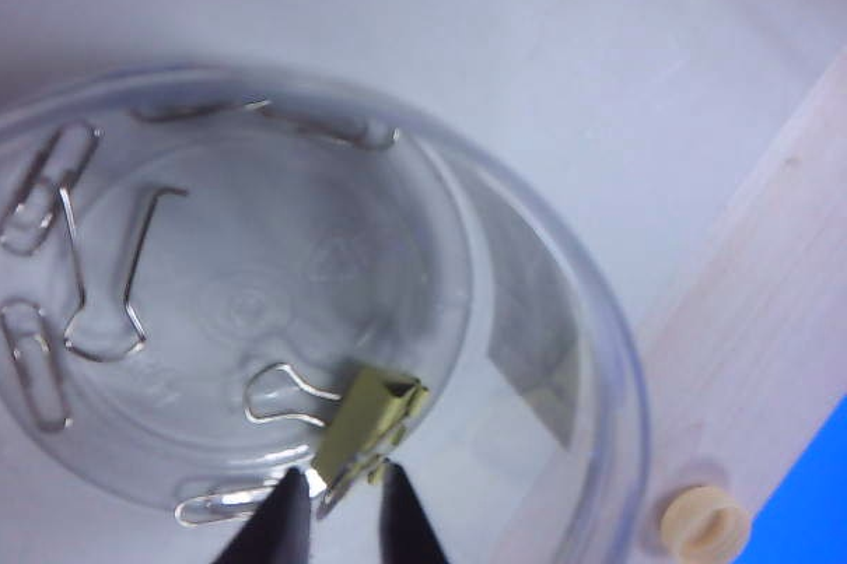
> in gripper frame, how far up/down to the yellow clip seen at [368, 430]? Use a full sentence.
The gripper's vertical error to the yellow clip seen at [368, 430], expressed in its own frame, is 21 millimetres down.
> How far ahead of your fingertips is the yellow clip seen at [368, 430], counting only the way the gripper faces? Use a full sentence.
Counting only the direction the gripper points, the yellow clip seen at [368, 430] is ahead of the jaw tips by 30 millimetres.
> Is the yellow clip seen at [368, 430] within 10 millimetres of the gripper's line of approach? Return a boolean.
false
